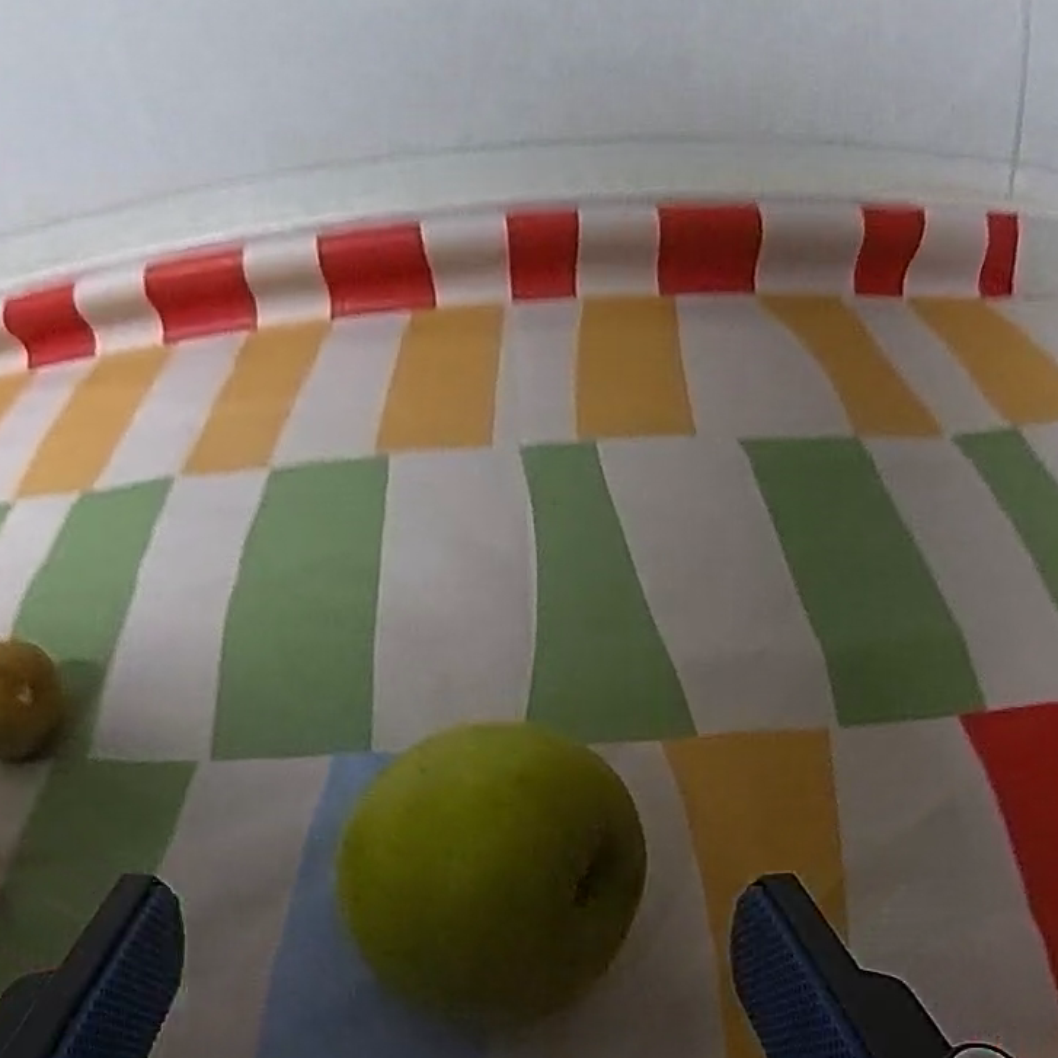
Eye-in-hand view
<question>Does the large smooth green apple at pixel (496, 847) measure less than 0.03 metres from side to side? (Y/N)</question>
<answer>N</answer>
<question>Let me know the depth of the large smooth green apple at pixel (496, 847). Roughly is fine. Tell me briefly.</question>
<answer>About 0.12 metres from the camera.</answer>
